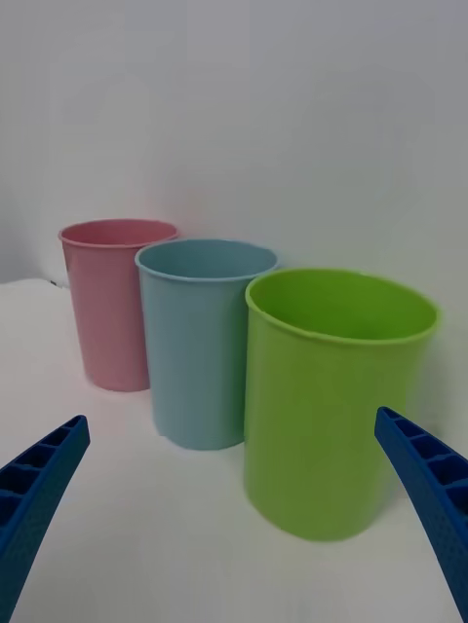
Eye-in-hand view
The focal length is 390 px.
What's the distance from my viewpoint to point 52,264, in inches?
~36.9 in
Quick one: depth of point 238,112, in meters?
~0.462 m
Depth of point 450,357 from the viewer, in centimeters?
~40.1 cm
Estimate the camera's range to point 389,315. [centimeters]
~38.1 cm
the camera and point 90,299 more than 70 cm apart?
Nope
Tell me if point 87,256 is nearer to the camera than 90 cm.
Yep
